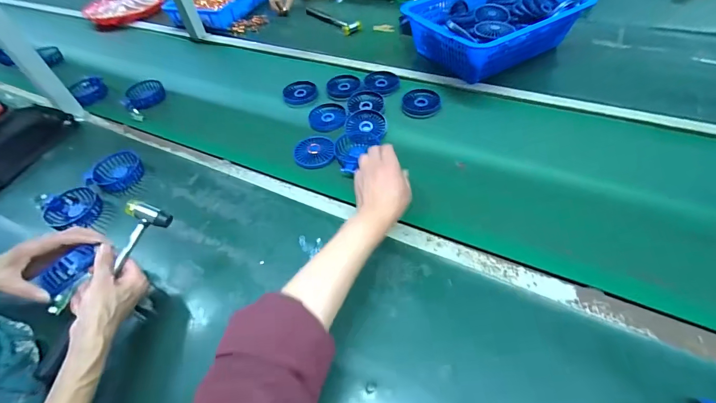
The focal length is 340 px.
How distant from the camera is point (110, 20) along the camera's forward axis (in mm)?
1170

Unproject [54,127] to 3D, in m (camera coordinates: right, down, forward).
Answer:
(-0.693, -0.168, 0.784)

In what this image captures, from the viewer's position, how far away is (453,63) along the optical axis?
2.622ft

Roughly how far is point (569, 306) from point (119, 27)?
4.957ft

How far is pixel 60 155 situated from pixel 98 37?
61.5 cm

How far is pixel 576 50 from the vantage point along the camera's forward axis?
0.892 meters

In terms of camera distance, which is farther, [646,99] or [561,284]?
[646,99]

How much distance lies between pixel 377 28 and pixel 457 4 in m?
0.233

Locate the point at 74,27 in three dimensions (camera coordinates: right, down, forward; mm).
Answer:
(-963, -591, 1170)

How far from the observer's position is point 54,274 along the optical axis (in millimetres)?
453

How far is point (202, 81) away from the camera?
89.4cm

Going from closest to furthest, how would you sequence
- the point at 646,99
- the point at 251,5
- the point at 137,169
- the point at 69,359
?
the point at 69,359, the point at 137,169, the point at 646,99, the point at 251,5

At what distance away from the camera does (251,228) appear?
591 mm

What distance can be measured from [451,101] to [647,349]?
1.812 ft

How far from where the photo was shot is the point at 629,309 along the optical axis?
452 millimetres

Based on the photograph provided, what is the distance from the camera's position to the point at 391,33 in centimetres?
100.5

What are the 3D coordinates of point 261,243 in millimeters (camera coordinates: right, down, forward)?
(-160, 70, 569)

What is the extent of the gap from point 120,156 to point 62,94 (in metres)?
0.258

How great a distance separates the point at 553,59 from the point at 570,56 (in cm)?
3.7

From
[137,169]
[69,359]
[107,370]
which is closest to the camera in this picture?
[69,359]

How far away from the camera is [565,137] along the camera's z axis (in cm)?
70.2

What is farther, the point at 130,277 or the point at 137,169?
the point at 137,169
